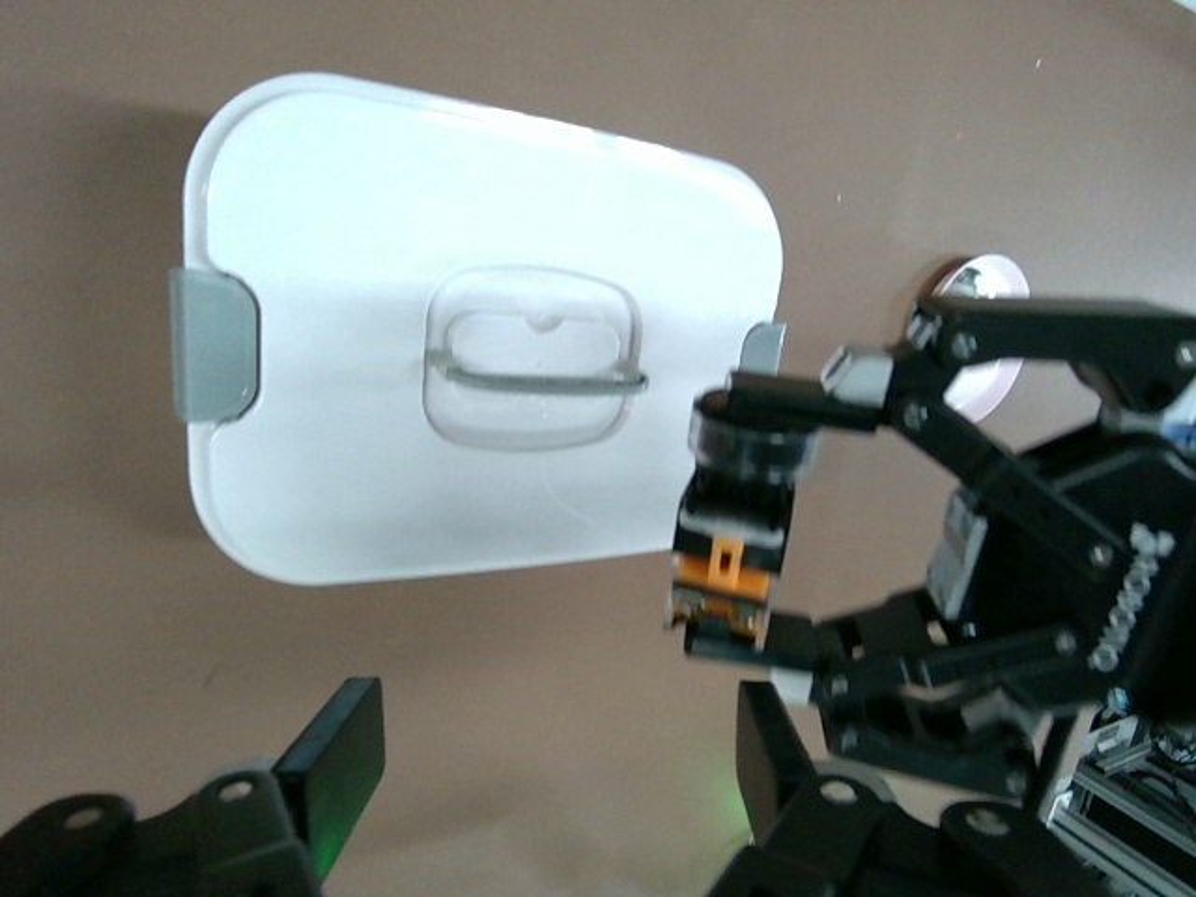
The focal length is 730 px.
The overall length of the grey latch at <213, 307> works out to 2.5 inches.
